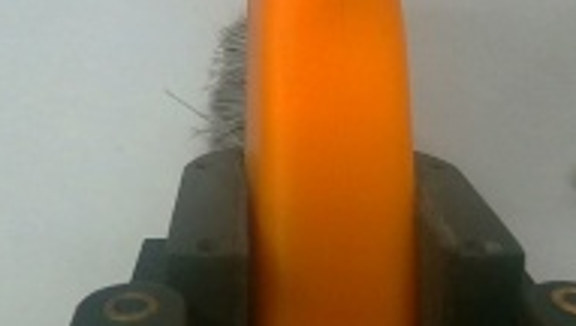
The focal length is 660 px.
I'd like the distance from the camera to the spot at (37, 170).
about 18.3cm
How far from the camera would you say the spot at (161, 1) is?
about 18.4cm
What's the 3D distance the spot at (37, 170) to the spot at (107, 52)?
about 3.9cm
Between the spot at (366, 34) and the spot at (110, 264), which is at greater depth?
the spot at (110, 264)
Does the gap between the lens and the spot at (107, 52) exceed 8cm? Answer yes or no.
yes
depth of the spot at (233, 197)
about 8.8cm
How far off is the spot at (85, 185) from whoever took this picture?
about 17.5cm
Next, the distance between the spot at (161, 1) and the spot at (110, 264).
about 7.3cm
